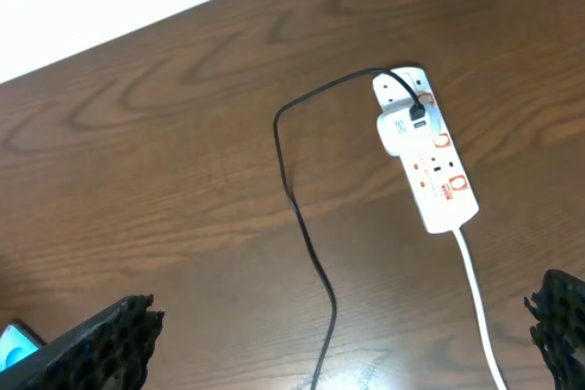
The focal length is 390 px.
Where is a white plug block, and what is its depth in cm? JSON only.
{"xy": [416, 141], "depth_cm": 43.8}
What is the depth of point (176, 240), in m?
0.522
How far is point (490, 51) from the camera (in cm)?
49.6
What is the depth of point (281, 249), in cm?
49.8
